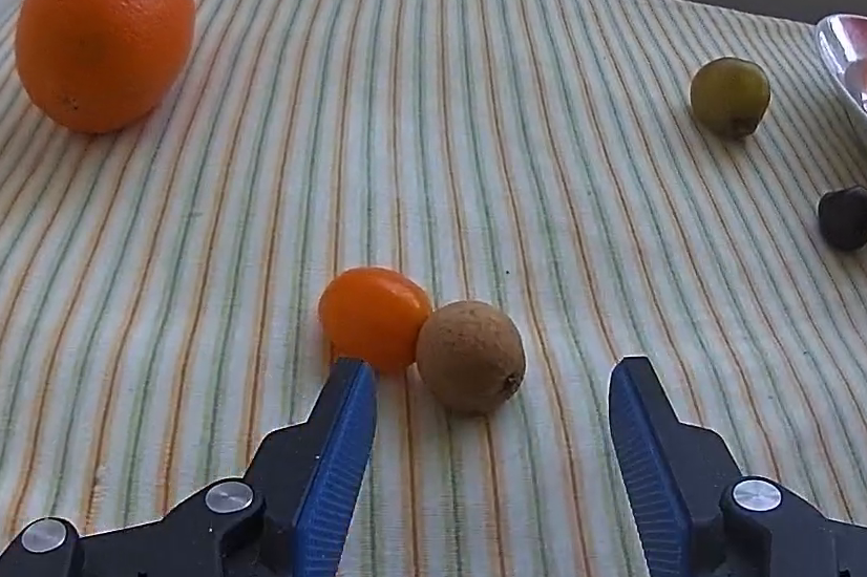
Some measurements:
If this photo were printed on thin paper and viewed through the back against a light, would the small orange fruit at (106, 19) appear to the left or right of the brown fruit at (467, 345)?
A) left B) right
=> B
Is the arm less likely to bump nearby things while moving the brown fruit at (467, 345) than while moving the small orange fruit at (106, 19)?
A) yes B) no
=> A
Between the brown fruit at (467, 345) and the small orange fruit at (106, 19), which has the smaller pixel column number, counting from the image's left edge: the brown fruit at (467, 345) or the small orange fruit at (106, 19)?
A) the small orange fruit B) the brown fruit
=> A
On which side should I place a label so it stays clear of the floral white plate at (847, 38), left or right?
A) left B) right
=> A
